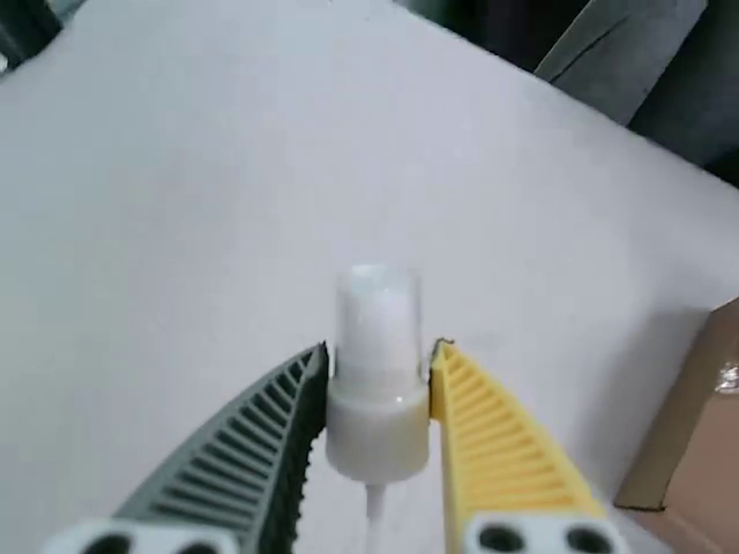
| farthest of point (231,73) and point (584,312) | Point (231,73). |
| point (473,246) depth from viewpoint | 386 mm. |
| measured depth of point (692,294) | 371 mm. |
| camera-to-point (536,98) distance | 429 mm. |
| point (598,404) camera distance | 347 mm. |
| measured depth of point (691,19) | 352 mm. |
